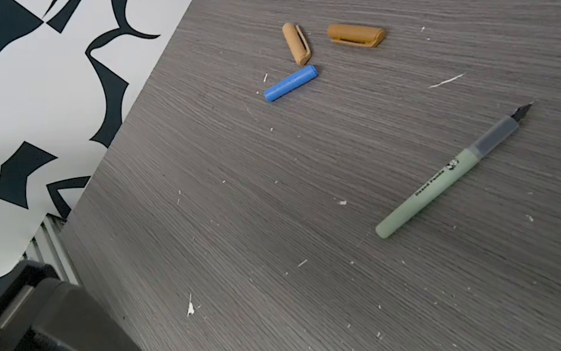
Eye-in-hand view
depth to the spot at [411, 214] = 0.303 m.
distance camera to the spot at [319, 207] = 0.352 m.
range to the spot at [283, 304] = 0.336 m.
depth to the spot at [39, 9] = 0.524 m.
